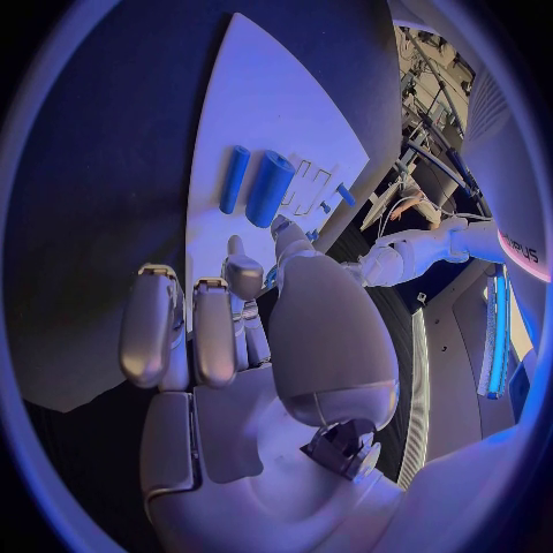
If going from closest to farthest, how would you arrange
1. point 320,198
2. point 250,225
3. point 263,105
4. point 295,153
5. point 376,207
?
point 263,105, point 295,153, point 250,225, point 320,198, point 376,207

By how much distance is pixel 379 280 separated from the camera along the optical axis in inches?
13.81

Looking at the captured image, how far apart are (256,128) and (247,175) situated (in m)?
0.038

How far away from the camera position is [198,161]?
9.5 cm

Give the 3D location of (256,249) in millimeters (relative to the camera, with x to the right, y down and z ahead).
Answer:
(-26, -35, 251)

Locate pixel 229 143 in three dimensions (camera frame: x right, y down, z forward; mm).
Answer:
(-33, -82, 101)

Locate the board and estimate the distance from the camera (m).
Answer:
(265, 105), 0.093 m

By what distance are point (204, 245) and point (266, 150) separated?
10.5cm

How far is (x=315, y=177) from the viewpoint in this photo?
17.9cm

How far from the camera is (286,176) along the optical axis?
12.6 centimetres

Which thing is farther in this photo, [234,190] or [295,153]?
[295,153]

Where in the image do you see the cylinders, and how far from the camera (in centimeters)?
(271, 188), 13.1 centimeters

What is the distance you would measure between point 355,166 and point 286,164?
0.243 meters

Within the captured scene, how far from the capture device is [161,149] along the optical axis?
73 millimetres

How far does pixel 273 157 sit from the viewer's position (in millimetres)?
124

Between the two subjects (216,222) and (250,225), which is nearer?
(216,222)

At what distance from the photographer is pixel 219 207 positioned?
0.142m

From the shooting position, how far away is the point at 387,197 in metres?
1.224

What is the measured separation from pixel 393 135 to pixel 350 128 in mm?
276
